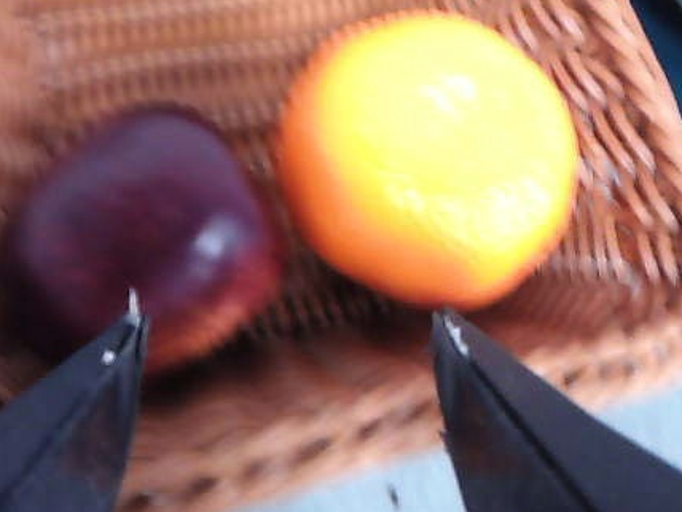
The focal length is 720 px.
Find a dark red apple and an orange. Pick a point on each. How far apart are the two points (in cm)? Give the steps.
Dark red apple: at (153, 212), depth ≈ 15.5 cm
Orange: at (426, 152), depth ≈ 17.0 cm
Difference across the image ≈ 6.3 cm
Depth difference = 17.0 - 15.5 = 1.5 cm
Total distance = sqrt(difference across the image^2 + depth difference^2) = sqrt(6.3^2 + 1.5^2) = 6.5 cm
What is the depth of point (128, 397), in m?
0.111
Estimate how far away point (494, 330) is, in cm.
18.8
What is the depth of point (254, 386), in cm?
17.1
